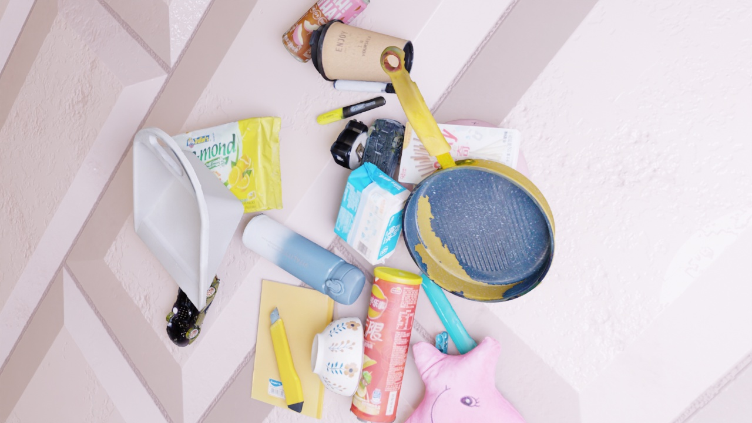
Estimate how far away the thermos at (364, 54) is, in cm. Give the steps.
Edges: (310, 49), (412, 52)
True size across the view: about 15.3 cm
Size in pixels = sqrt((412 - 310)^2 + (52 - 49)^2) = 102 px
Focal length: about 540 px
Distance = focal length * true size / size in pixels = 540 * 15.3 / 102 = 81.0 cm
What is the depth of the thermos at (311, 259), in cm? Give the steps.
Edges: (246, 225), (361, 292)
True size across the view: about 21.1 cm
Size in pixels = sqrt((361 - 246)^2 + (292 - 225)^2) = 133 px
Distance = focal length * true size / size in pixels = 540 * 21.1 / 133 = 85.7 cm
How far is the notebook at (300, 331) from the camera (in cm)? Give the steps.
Edges: (297, 285), (283, 407)
True size across the view: about 20.4 cm
Size in pixels = sqrt((297 - 283)^2 + (407 - 285)^2) = 123 px
Distance = focal length * true size / size in pixels = 540 * 20.4 / 123 = 89.6 cm
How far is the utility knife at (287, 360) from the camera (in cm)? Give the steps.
Edges: (272, 310), (298, 412)
True size across the view: about 17.2 cm
Size in pixels = sqrt((298 - 272)^2 + (412 - 310)^2) = 105 px
Distance = focal length * true size / size in pixels = 540 * 17.2 / 105 = 88.5 cm
